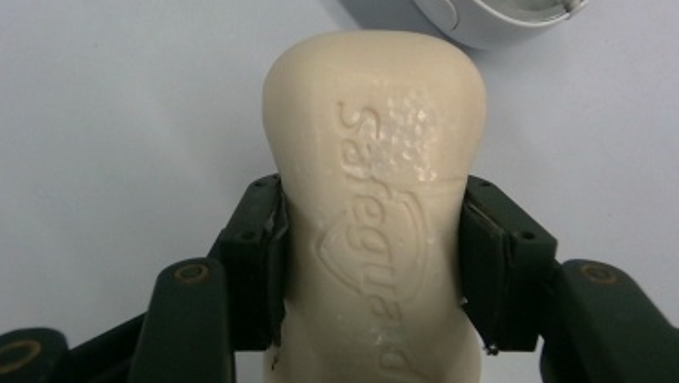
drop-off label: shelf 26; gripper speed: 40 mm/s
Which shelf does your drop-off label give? Shelf 26
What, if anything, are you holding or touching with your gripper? I'm gripping a cream bar of soap between my two fingers.
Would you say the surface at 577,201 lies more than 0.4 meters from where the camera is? no
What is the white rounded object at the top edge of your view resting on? A plain, pale surface
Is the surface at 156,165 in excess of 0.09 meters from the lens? yes
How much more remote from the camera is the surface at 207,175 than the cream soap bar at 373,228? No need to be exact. ~0.10 meters
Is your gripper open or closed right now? My gripper is partly open, with its fingers closed against the sides of an object.
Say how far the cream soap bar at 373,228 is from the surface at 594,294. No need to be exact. ~0.04 meters
